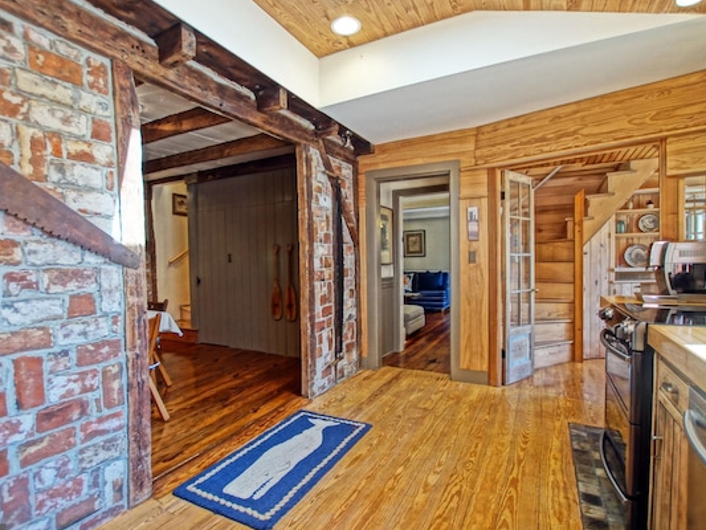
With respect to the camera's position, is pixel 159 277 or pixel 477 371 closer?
pixel 477 371

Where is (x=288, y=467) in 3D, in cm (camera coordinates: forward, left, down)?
(205, 38, 117)

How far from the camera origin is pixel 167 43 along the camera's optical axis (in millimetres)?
1819

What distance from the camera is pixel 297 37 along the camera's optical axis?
2.46 meters

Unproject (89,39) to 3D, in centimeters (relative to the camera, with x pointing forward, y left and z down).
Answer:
(155, 115, -98)

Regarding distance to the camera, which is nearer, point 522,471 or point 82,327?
point 82,327

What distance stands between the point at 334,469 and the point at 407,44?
8.77 feet

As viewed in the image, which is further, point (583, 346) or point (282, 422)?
point (583, 346)

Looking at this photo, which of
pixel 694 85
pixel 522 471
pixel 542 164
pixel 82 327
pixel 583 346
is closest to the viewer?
pixel 82 327

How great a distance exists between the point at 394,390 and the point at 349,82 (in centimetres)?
256

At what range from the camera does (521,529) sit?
161 centimetres

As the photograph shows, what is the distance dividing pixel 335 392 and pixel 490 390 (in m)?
1.38

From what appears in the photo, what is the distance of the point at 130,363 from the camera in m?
1.66

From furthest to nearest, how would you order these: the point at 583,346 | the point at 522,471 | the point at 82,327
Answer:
the point at 583,346 > the point at 522,471 > the point at 82,327

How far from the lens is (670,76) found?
245cm

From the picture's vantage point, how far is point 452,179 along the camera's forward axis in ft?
11.4

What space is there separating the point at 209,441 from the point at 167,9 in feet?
8.01

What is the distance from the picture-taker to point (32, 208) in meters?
1.35

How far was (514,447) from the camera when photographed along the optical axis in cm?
229

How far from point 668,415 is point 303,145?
2783 millimetres

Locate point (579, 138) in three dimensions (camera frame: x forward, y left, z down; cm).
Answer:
(285, -172, -96)

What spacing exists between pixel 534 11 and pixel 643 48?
2.10ft

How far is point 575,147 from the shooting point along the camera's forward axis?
2871 millimetres
